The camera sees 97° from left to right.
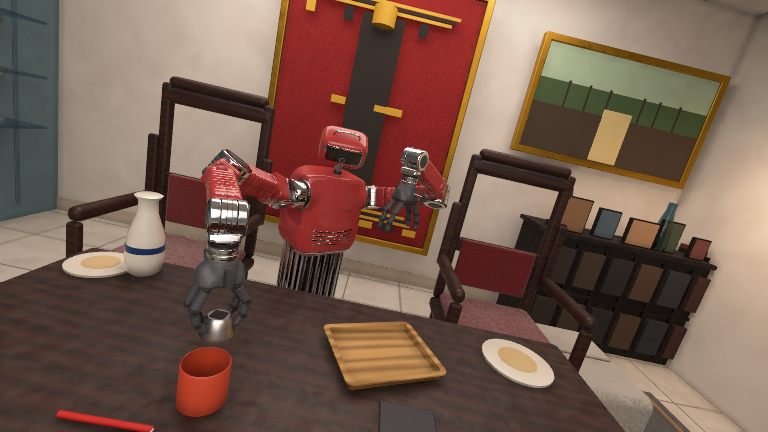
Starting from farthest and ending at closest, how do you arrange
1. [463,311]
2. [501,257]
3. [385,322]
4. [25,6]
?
[25,6] > [501,257] > [463,311] > [385,322]

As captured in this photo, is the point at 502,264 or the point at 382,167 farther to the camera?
the point at 382,167

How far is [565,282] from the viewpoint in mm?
2792

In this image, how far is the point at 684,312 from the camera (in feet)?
9.400

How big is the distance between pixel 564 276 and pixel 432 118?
1.680 m

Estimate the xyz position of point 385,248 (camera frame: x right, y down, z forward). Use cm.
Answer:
(1.5, 31.7, 335.0)

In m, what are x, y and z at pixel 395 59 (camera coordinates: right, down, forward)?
(0.092, -1.256, 2.752)

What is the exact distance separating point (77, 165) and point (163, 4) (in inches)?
65.96

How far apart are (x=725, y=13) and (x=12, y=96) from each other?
5.799 m

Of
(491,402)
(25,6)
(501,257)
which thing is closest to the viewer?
(491,402)

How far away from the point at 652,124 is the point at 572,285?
1.564 m

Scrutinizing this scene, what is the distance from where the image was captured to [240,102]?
1823 mm

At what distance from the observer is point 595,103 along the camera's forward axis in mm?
2907

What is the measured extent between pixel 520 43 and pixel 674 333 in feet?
9.048

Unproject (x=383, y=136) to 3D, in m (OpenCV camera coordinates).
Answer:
(-0.004, -0.680, 2.935)

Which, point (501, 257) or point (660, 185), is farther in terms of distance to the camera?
point (660, 185)

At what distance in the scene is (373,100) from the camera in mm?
2826

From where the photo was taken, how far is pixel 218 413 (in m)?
0.673

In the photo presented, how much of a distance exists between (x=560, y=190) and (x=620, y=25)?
2015mm

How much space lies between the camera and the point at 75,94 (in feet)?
9.998

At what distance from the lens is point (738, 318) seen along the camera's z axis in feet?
8.214

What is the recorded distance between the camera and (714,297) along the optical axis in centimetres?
270.1

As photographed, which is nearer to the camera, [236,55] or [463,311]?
[463,311]
